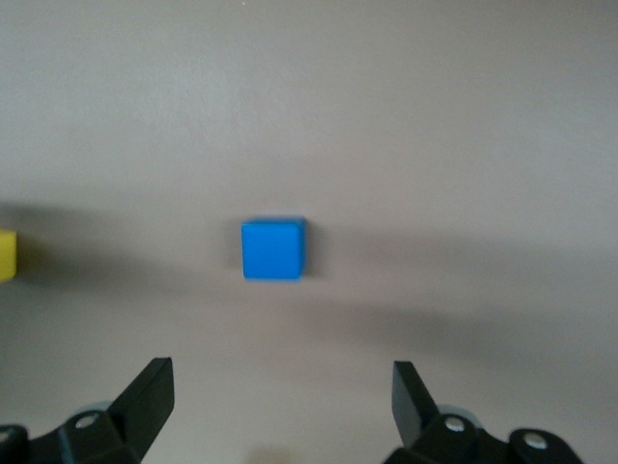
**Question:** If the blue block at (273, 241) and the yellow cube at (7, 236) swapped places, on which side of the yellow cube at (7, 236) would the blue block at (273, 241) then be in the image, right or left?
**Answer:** left

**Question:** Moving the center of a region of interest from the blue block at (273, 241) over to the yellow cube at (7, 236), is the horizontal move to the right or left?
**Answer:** left

